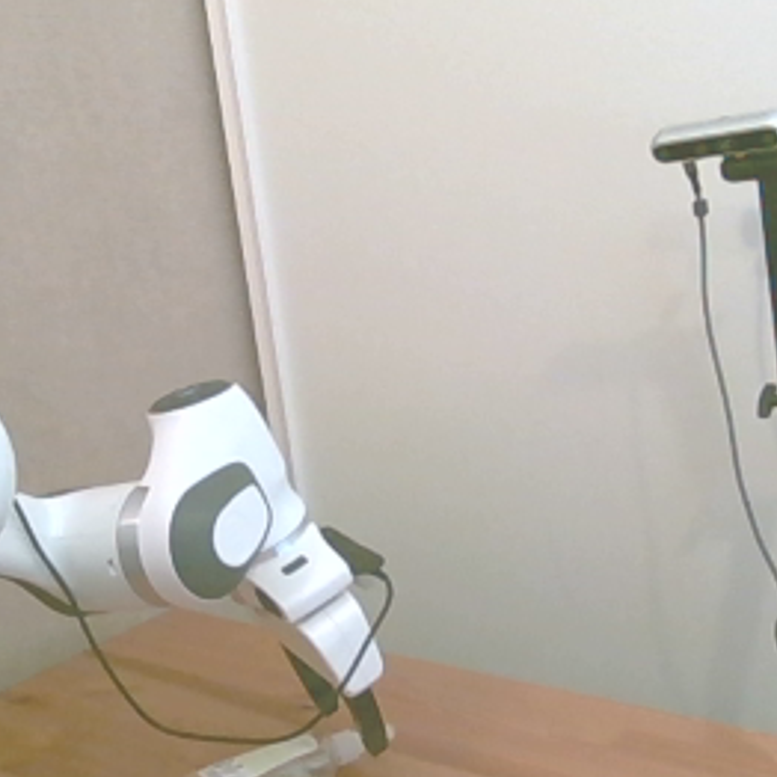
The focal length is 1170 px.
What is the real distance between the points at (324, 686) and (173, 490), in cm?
31.5
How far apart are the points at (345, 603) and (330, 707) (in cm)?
20.4
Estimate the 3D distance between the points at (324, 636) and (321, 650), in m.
0.012
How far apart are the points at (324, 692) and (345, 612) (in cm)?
19.0
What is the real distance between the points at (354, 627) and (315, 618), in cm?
3.1
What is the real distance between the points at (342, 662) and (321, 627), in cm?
3.3
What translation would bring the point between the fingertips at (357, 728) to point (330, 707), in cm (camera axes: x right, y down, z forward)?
-2.4, -1.3, 3.0
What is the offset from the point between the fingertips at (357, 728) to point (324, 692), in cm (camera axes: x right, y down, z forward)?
-2.9, -2.7, 2.3
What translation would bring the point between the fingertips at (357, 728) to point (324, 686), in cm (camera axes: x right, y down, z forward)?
-2.9, -3.3, 2.2
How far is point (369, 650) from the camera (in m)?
0.901
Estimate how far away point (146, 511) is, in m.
0.816
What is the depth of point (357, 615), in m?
0.895
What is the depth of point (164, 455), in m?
0.845
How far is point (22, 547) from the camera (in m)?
0.821
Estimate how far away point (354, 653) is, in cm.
89.5
